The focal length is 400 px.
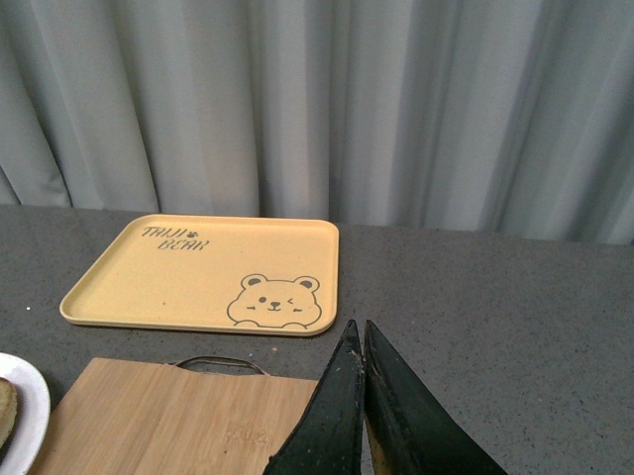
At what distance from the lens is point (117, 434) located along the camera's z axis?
0.311 m

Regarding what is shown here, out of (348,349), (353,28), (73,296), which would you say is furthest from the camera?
(353,28)

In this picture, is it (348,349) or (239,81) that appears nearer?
(348,349)

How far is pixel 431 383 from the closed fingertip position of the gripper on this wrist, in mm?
310

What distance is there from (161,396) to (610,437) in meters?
0.382

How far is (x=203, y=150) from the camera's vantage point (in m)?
0.559

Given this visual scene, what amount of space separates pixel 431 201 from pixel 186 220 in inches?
15.32

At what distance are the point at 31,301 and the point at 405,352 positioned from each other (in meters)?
0.439

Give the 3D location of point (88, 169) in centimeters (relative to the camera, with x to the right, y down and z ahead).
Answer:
(-34.6, -11.0, 59.3)

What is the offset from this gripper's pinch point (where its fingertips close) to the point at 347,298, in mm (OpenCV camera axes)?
(28, 45, 376)

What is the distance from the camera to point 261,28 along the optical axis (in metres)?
0.502

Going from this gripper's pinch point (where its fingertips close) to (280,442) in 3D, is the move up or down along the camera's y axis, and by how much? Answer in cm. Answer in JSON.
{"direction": "down", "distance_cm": 12.9}

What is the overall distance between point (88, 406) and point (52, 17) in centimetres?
44.6

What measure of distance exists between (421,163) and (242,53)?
11.79 inches

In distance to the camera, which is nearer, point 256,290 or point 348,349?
point 348,349

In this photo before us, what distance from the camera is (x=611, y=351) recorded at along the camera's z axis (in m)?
0.409

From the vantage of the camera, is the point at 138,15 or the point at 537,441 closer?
the point at 537,441

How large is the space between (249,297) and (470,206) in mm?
361

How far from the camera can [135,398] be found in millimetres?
340

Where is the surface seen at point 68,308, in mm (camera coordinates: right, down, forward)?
(-282, 75, 444)

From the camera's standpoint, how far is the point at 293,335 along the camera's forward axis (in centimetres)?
41.6

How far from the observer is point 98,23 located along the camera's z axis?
48.3 centimetres

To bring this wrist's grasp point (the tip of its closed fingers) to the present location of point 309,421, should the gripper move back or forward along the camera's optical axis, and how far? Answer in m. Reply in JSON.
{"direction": "back", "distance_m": 0.034}

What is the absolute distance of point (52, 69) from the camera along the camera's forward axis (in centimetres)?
52.3

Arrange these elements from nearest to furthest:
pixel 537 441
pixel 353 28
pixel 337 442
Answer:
pixel 337 442, pixel 537 441, pixel 353 28

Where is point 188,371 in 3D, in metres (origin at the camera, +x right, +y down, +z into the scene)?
(-0.118, 0.119, 0.361)

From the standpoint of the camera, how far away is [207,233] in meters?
0.596
